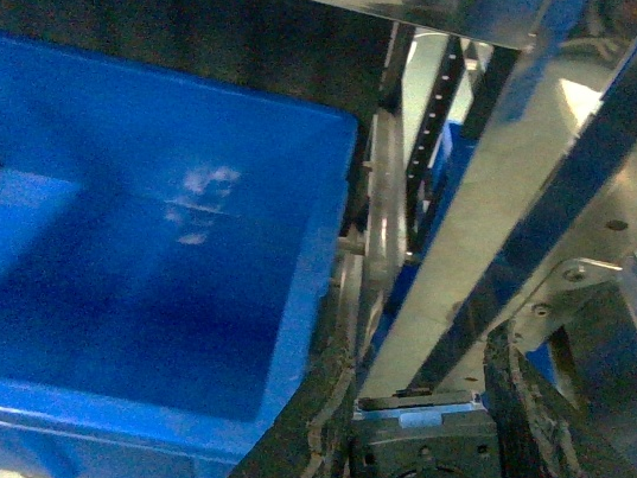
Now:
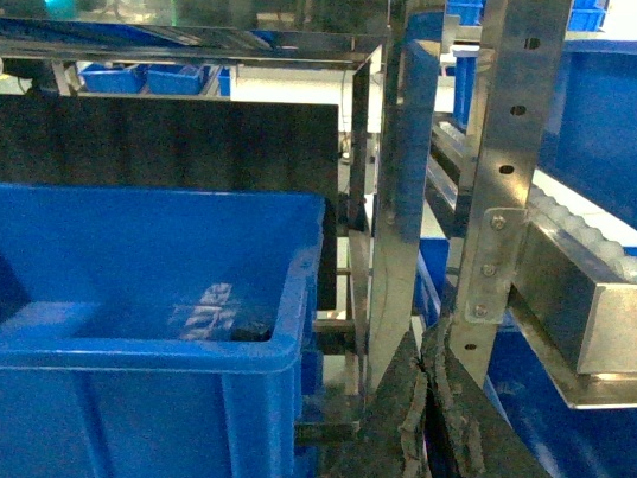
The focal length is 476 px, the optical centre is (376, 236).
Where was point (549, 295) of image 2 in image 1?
[611, 392]
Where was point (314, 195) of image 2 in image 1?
[347, 115]
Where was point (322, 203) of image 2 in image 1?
[354, 128]
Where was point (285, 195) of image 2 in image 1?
[310, 109]
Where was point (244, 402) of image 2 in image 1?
[222, 473]
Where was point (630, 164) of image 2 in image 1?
out of view
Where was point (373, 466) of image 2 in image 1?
on the gripper
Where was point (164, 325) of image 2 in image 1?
[157, 223]
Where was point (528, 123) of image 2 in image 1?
out of view
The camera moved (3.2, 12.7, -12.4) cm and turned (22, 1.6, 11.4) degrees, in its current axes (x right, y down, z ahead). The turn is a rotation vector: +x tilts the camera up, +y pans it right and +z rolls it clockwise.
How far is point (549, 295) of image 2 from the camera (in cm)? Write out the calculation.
Same point in image 1: (611, 392)
Lens distortion: small
Corrected for the turn = (611, 392) rotated by (-22, -1.6, -11.4) degrees = (694, 565)
Shift in y = 565 - 295 = 270 px
Pixels from centre = 565 - 236 = 329 px
Depth = (focal length * move down - pixels from centre * move ahead) / shift = (476 * 12.7 - 329 * (-12.4)) / 270 = (6045.2 - (-4079.6)) / 270 = 10124.8 / 270 = 37.5 cm
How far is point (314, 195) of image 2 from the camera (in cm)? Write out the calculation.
Same point in image 1: (347, 115)
Lens distortion: small
Corrected for the turn = (347, 115) rotated by (-22, -1.6, -11.4) degrees = (329, 309)
Shift in y = 309 - 195 = 114 px
Pixels from centre = 309 - 236 = 73 px
Depth = (focal length * move down - pixels from centre * move ahead) / shift = (476 * 12.7 - 73 * (-12.4)) / 114 = (6045.2 - (-905.2)) / 114 = 6950.4 / 114 = 61.0 cm
